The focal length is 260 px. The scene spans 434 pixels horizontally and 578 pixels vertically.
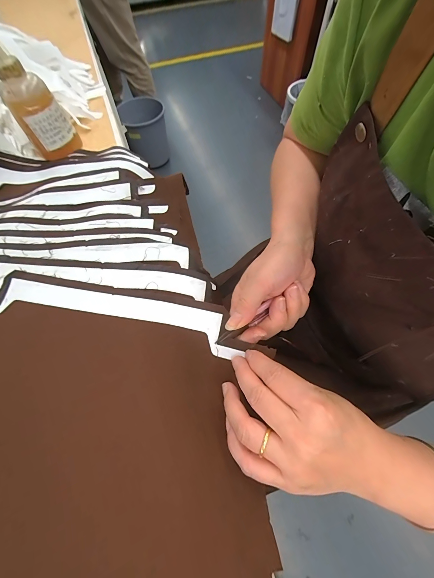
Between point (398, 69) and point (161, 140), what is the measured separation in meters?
1.476

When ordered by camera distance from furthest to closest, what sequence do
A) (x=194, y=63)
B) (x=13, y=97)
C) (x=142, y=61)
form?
(x=194, y=63) > (x=142, y=61) > (x=13, y=97)

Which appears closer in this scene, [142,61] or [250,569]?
[250,569]

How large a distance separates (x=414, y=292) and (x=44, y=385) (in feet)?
1.095

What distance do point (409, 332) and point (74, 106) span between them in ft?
1.818

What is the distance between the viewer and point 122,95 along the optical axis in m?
1.561

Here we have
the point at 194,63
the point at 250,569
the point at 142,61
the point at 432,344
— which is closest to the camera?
the point at 250,569

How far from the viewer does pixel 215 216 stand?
7.713ft

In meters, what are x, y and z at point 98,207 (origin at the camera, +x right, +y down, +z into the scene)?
(-0.147, -0.101, 0.318)

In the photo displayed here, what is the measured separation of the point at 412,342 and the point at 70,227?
1.224 ft

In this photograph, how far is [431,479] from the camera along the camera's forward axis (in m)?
0.178

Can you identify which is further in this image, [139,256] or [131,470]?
[139,256]

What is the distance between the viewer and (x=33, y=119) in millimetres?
339

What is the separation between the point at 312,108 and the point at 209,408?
1.024ft

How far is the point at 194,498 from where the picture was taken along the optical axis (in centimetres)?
19.8

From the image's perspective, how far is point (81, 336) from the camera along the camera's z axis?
0.260m

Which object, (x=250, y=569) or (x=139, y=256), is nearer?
(x=250, y=569)

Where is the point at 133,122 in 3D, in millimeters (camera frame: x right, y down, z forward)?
(-400, -799, 1228)

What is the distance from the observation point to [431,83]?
16.2 cm

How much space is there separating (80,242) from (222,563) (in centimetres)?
31.3

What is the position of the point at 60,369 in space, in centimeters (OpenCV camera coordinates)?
(-15.3, 7.8, 25.4)

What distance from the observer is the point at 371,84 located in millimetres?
186

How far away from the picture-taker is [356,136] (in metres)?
0.212
